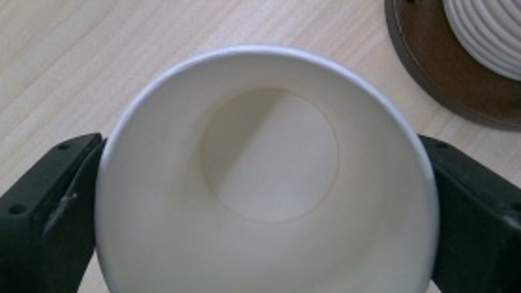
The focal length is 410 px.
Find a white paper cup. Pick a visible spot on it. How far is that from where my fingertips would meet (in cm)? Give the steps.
Where the fingertips would meet: at (243, 158), depth ≈ 11.4 cm
White paper cup: at (267, 203), depth ≈ 11.9 cm
Ahead = object depth − fingertip depth = 11.9 − 11.4 = 0.5 cm
Right of the fingertips ≈ 0.8 cm
Down from the fingertips ≈ 1.4 cm
Total distance = √(ahead² + right² + down²) = √(0.5² + 0.8² + 1.4²) = 1.7 cm
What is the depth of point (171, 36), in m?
0.178
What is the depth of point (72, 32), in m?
0.182
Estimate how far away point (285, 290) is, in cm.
9.0
